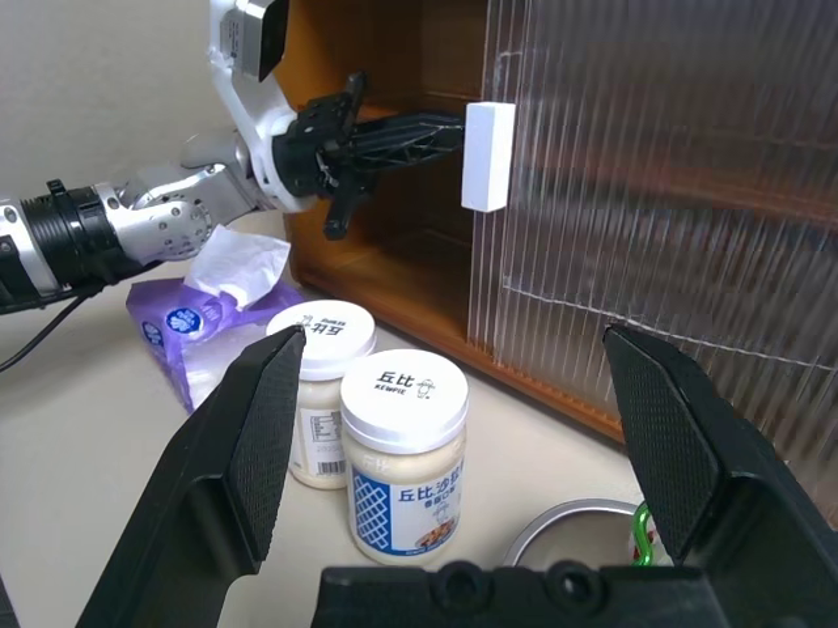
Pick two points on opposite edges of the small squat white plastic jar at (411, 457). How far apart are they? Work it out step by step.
Physical size: about 5.2 cm
Endpoints: (346, 457), (464, 457)
Apparent size = 464 - 346 = 118 px
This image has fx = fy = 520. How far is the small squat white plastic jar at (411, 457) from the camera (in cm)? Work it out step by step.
Depth = focal length * physical size / apparent size = 520 * 5.2 / 118 = 22.9 cm
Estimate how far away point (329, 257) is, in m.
0.472
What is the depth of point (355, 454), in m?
0.222
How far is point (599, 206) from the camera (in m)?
0.262
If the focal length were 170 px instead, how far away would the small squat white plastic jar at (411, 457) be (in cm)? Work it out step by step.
Depth = focal length * physical size / apparent size = 170 * 5.2 / 118 = 7.5 cm
